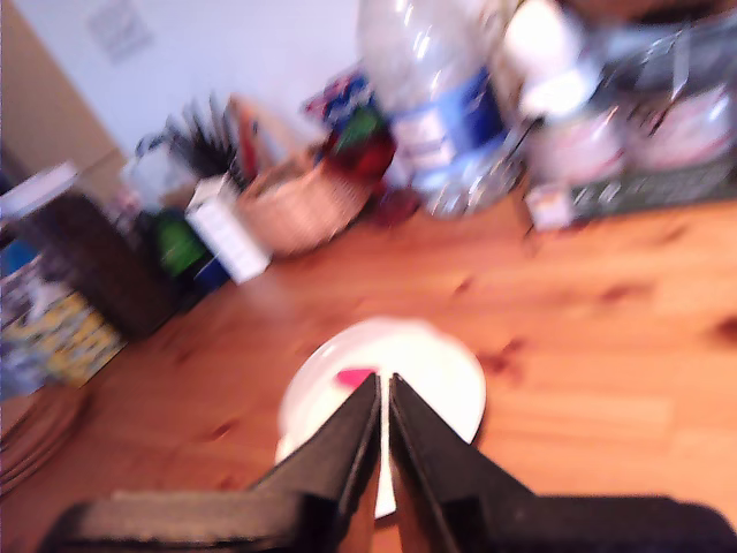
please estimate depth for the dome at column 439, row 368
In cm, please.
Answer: 49.2 centimetres
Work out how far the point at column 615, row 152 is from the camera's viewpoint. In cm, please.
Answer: 54.3 centimetres
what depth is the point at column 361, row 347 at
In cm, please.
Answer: 53.0 centimetres
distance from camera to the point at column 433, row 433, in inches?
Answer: 3.8 inches
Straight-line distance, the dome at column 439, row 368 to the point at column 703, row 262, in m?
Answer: 0.257 metres
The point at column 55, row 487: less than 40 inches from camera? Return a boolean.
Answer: True
